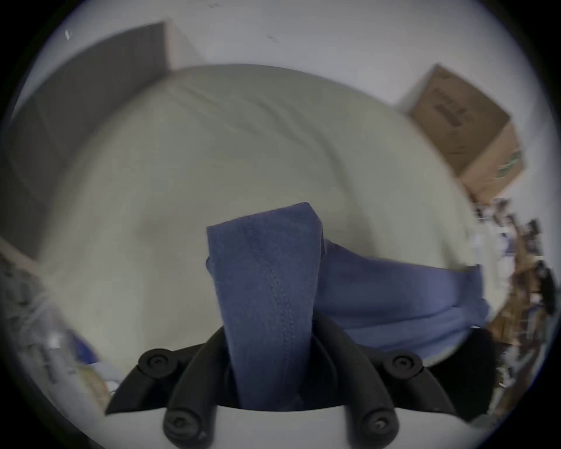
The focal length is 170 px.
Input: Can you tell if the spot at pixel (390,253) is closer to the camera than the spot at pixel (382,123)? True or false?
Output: True.
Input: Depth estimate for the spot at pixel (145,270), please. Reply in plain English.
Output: Estimated at 16.3 centimetres.
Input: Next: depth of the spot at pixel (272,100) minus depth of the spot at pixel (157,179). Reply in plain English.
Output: Just about 14.8 centimetres.
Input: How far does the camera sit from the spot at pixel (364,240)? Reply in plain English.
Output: Estimated at 21.8 centimetres.
